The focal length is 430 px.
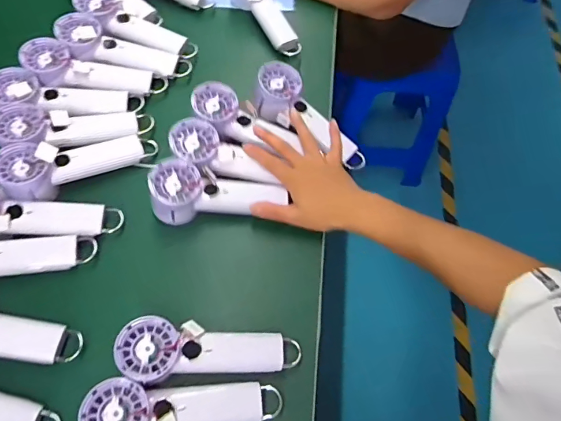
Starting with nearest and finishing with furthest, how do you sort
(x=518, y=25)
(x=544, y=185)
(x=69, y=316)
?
1. (x=69, y=316)
2. (x=544, y=185)
3. (x=518, y=25)

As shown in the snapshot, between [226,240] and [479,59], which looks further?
[479,59]

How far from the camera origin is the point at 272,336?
0.486 metres

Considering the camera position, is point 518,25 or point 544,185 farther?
point 518,25

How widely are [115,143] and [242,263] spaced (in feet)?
0.777

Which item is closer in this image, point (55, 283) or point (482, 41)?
point (55, 283)

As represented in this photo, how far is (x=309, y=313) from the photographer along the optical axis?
0.572 metres

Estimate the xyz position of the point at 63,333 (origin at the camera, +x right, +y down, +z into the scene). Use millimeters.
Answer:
(-244, 138, 482)

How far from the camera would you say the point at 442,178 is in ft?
4.807

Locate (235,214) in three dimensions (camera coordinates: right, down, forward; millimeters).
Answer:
(-60, 6, 578)

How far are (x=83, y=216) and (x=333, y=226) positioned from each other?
315mm

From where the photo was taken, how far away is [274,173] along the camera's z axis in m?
0.569

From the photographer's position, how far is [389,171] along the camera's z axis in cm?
138.3

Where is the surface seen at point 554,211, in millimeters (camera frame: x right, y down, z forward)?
(1064, 6, 1670)

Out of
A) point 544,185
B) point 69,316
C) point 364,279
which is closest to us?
point 69,316

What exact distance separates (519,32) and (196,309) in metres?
1.939

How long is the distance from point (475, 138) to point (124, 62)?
5.729ft

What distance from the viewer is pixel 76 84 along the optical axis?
2.025ft

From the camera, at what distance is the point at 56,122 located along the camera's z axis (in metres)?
0.570

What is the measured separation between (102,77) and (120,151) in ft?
0.427

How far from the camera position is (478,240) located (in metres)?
0.480

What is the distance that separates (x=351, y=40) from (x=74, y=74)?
0.626m

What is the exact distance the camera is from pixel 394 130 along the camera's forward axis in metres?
1.388
